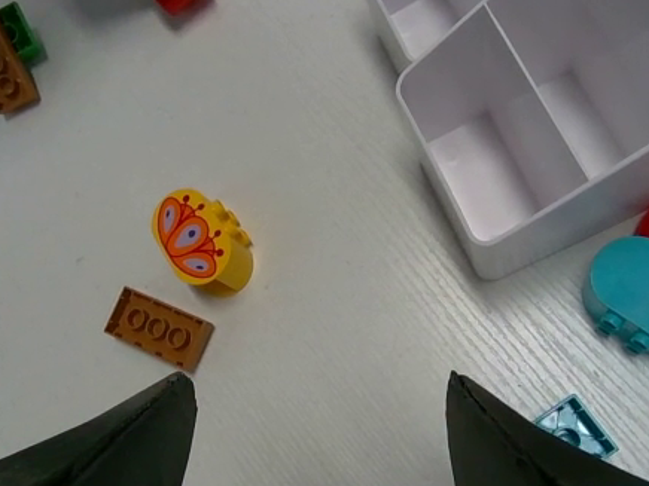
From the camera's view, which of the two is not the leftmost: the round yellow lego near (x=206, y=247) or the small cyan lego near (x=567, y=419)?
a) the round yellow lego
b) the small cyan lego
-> b
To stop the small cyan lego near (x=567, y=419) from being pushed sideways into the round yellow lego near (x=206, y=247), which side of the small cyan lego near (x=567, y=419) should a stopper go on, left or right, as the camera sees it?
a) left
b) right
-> a
